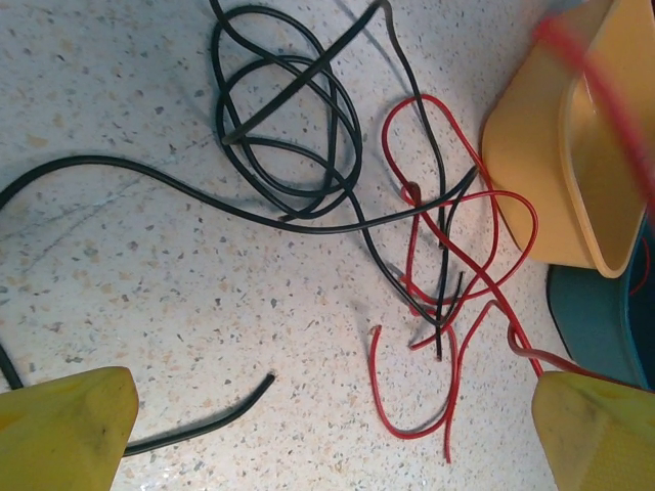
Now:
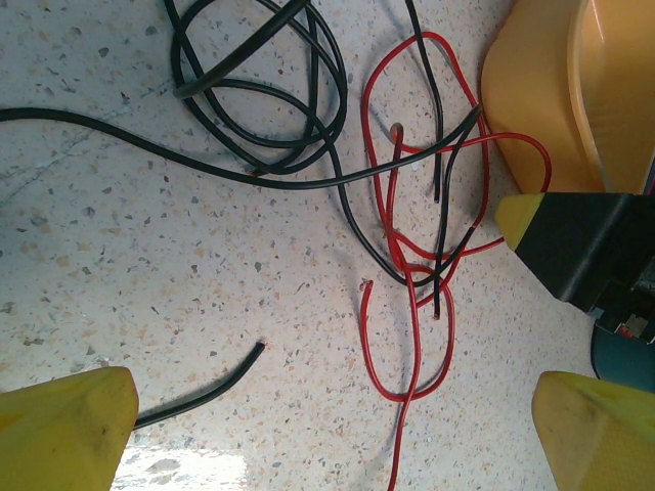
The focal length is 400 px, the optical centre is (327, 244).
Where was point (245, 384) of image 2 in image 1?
[254, 413]
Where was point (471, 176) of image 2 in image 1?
[471, 228]
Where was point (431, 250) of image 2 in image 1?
[432, 295]
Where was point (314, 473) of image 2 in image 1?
out of view
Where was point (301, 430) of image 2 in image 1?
[302, 462]
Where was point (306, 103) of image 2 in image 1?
[325, 158]
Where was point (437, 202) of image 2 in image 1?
[440, 251]
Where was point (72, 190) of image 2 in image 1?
[120, 226]
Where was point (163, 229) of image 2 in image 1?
[193, 264]
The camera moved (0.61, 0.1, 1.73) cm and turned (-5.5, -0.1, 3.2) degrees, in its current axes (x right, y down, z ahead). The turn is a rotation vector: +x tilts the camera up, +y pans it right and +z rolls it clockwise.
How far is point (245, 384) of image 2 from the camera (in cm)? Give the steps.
Match in image 1: (254, 413)
Lens distortion: small
With the camera's turn undone = (254, 413) rotated by (5.5, 0.1, -3.2) degrees = (265, 373)
Parallax in x = 265 − 245 = 20 px
Pixels from centre = 265 − 327 = -62 px
Depth = (focal length × move right − pixels from centre × move ahead) / parallax = (400 × 0.61 − (-62) × 1.73) / 20 = (244 − (-107.26)) / 20 = 351.26 / 20 = 17.6 cm
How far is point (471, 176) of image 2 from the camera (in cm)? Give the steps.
Match in image 1: (471, 228)
Lens distortion: small
With the camera's turn undone = (471, 228) rotated by (5.5, 0.1, -3.2) degrees = (471, 181)
Parallax in y = 181 − 176 = 5 px, too small to triangulate
Estimated depth ≈ 27.0 cm
